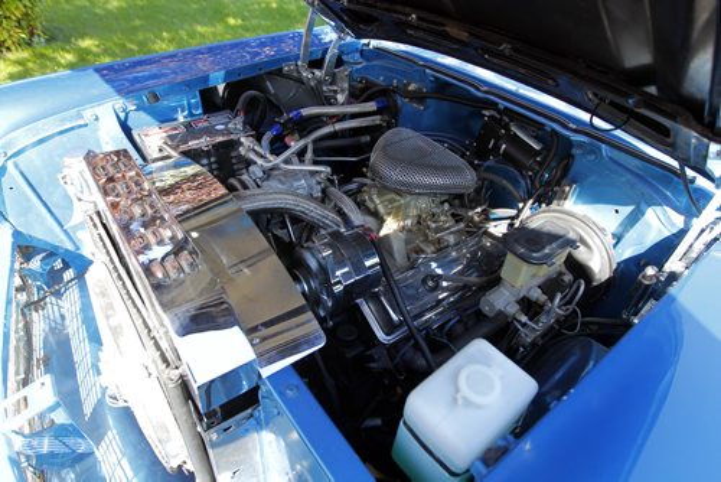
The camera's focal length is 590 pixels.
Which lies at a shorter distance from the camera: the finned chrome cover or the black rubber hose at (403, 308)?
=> The finned chrome cover
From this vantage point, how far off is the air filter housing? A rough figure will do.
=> 1.5 metres
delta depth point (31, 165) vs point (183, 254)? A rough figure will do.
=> 0.4 metres
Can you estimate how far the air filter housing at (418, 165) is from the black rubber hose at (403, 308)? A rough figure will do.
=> 0.4 metres
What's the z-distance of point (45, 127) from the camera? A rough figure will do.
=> 1.5 metres
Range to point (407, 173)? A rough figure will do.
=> 1.4 metres
